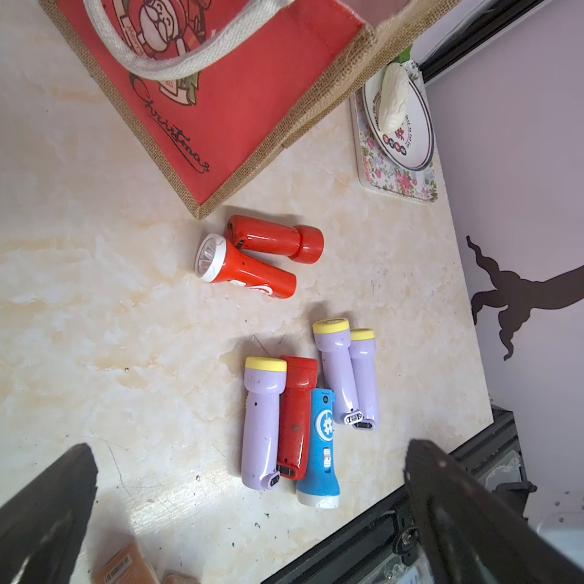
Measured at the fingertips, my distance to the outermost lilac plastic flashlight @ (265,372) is 25 cm.
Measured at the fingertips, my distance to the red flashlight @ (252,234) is 29 cm.
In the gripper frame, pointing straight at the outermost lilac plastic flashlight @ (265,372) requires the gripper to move down.
